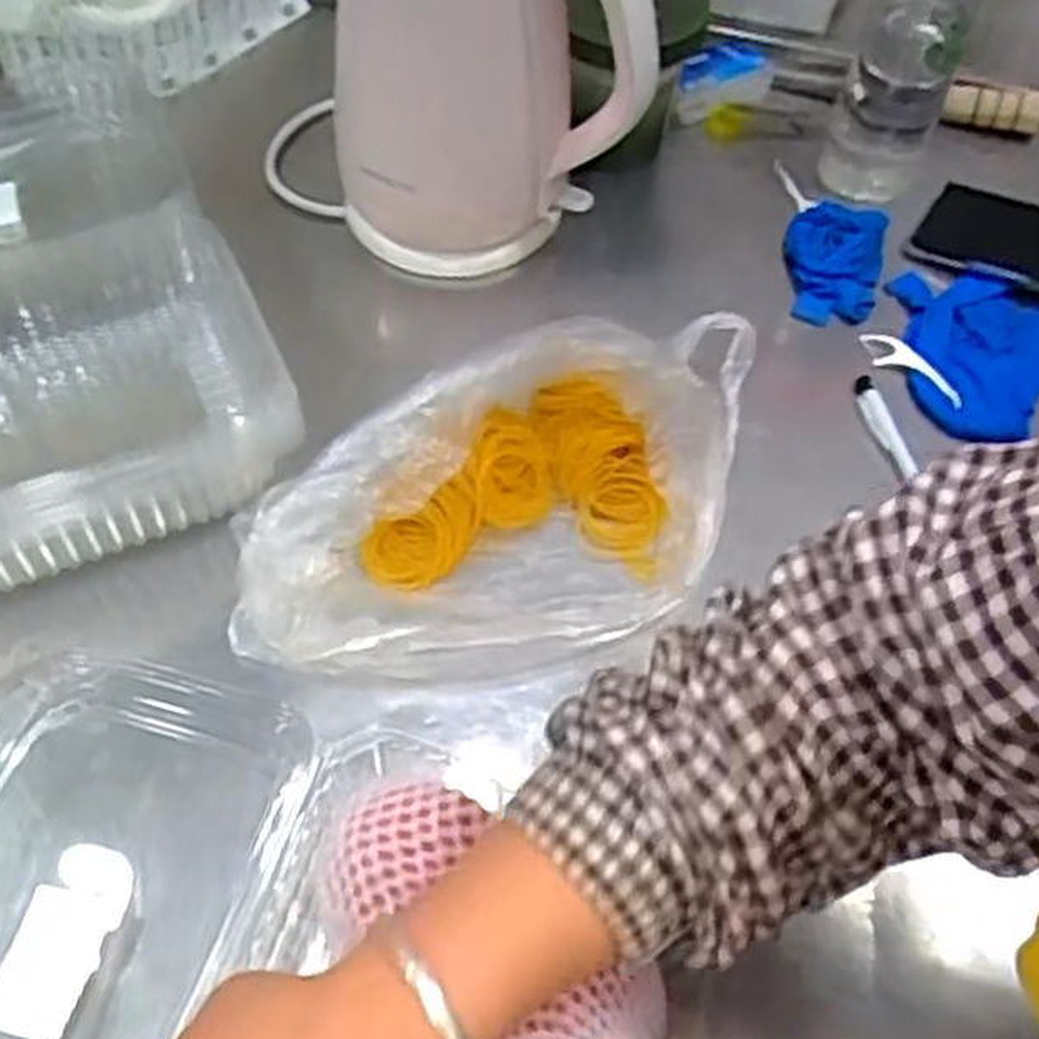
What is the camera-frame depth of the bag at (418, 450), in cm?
59.3
